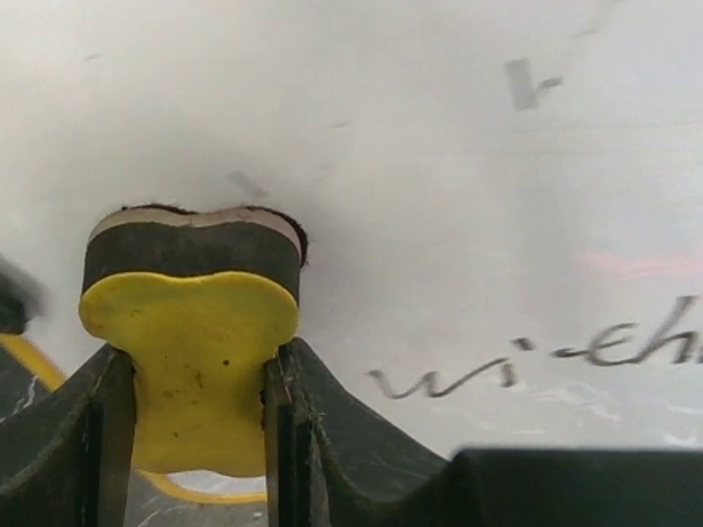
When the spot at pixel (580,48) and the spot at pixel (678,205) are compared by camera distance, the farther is the spot at pixel (678,205).
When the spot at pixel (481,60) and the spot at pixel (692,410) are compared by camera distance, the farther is the spot at pixel (692,410).
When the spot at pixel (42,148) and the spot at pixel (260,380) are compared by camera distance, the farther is the spot at pixel (260,380).
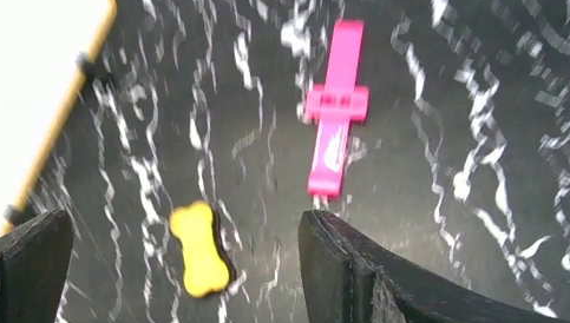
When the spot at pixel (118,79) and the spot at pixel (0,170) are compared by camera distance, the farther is the spot at pixel (118,79).
